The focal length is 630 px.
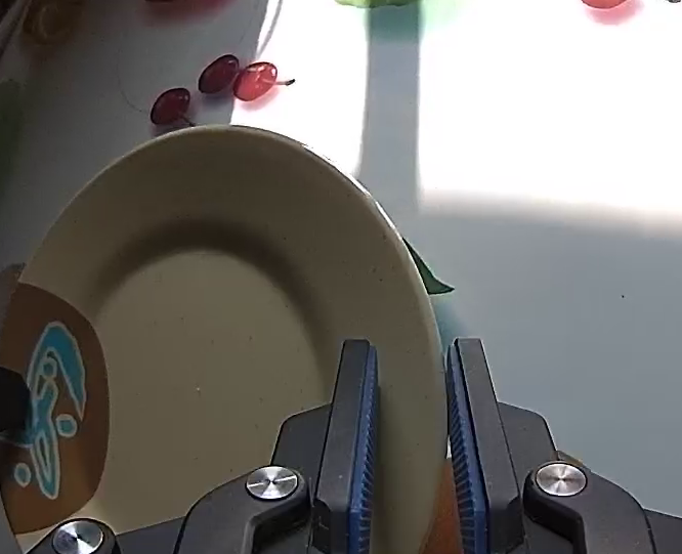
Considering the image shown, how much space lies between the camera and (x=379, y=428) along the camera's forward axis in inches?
5.03

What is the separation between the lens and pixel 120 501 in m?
0.168

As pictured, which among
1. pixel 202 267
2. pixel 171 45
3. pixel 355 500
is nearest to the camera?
pixel 355 500

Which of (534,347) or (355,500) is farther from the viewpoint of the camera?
(534,347)

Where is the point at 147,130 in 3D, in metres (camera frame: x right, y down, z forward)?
(-0.082, -0.060, 0.253)

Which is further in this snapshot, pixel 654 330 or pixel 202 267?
pixel 202 267

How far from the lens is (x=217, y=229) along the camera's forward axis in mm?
165

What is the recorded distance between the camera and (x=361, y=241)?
13.8 cm

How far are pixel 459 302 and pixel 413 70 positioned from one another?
81 millimetres

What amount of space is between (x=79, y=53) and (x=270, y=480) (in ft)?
0.960

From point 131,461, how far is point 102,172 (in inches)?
3.32

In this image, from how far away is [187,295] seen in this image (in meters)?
0.169

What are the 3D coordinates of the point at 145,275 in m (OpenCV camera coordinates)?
(-0.057, 0.001, 0.178)

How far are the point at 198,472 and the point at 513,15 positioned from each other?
169 millimetres

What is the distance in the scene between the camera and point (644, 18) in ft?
0.547

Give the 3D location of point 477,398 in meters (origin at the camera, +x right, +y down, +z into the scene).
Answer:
(0.022, 0.020, 0.101)

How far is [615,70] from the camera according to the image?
0.167 m

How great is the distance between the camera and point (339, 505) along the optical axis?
0.080m

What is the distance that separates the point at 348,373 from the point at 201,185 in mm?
78

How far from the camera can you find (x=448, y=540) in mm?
152

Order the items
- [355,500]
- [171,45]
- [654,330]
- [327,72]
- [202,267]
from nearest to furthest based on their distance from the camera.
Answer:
[355,500], [654,330], [202,267], [327,72], [171,45]

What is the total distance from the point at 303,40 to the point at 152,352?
0.130 meters

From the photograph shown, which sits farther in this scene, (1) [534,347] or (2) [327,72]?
(2) [327,72]
